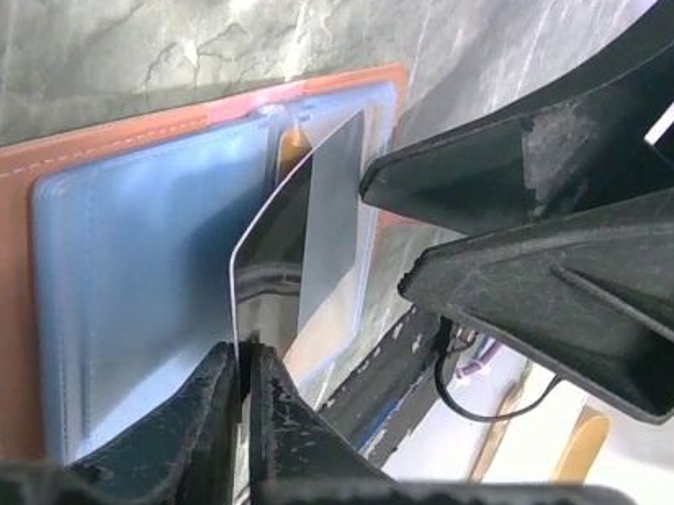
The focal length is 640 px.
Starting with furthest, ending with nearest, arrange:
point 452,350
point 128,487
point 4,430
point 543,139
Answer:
point 452,350 → point 543,139 → point 4,430 → point 128,487

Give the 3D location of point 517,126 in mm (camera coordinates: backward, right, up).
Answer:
(-195, 52, 37)

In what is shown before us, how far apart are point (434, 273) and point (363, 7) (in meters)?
0.08

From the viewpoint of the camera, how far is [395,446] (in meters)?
0.39

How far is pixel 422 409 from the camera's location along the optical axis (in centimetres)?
41.3

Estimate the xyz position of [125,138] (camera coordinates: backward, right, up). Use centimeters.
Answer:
(-11.9, -4.0, 2.2)

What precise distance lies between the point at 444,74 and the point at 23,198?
18.7 centimetres

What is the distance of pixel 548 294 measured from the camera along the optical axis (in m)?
0.16

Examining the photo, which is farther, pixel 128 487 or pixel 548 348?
pixel 548 348

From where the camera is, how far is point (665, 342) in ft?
0.58

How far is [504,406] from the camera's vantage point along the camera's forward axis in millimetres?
795

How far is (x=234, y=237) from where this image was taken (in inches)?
6.06

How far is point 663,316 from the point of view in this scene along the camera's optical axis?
0.17 m

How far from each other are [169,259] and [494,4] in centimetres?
19.9

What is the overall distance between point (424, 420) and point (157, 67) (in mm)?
368

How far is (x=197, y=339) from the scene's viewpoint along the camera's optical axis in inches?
5.96

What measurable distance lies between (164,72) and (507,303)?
0.10 metres

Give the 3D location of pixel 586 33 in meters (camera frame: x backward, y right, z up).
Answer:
(-0.437, 0.160, 0.141)

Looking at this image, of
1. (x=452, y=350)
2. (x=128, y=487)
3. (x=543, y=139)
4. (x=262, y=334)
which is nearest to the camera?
(x=128, y=487)

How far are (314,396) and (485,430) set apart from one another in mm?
701

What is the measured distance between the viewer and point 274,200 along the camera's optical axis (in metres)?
0.15
